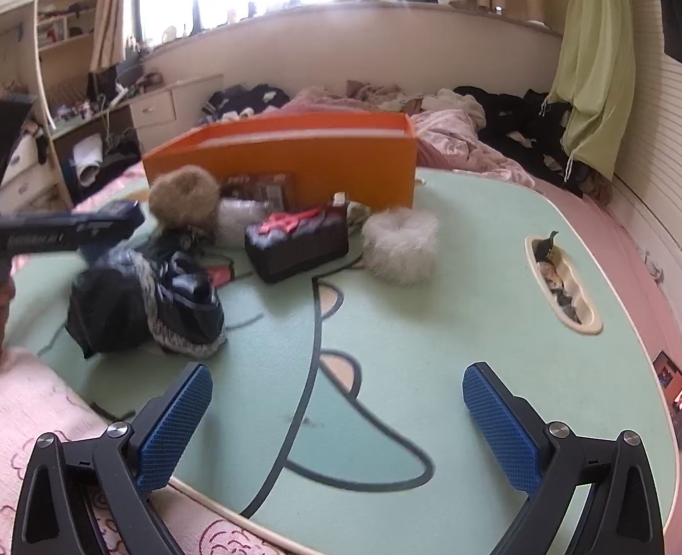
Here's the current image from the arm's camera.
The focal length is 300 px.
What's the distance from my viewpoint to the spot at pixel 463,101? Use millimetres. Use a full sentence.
Seen from the camera, the spot at pixel 463,101 lies at a depth of 910 mm.
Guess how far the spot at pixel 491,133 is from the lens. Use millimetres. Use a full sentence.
Seen from the camera, the spot at pixel 491,133 lies at a depth of 960 mm.
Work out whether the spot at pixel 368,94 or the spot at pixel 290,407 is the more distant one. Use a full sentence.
Comparing how far the spot at pixel 368,94 and the spot at pixel 290,407 are from the camera, the farther is the spot at pixel 368,94.
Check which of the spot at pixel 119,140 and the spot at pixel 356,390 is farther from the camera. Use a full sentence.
Comparing how far the spot at pixel 119,140 and the spot at pixel 356,390 are from the camera, the farther is the spot at pixel 119,140.
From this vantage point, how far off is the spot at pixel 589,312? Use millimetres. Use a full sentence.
The spot at pixel 589,312 appears at a camera distance of 141 mm.
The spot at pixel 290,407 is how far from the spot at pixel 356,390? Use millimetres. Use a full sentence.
Measured point to point, the spot at pixel 356,390 and the spot at pixel 290,407 are 28 mm apart.
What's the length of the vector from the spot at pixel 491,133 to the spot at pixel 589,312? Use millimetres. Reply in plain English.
Straight-line distance, the spot at pixel 491,133 to the spot at pixel 589,312: 1087 mm.
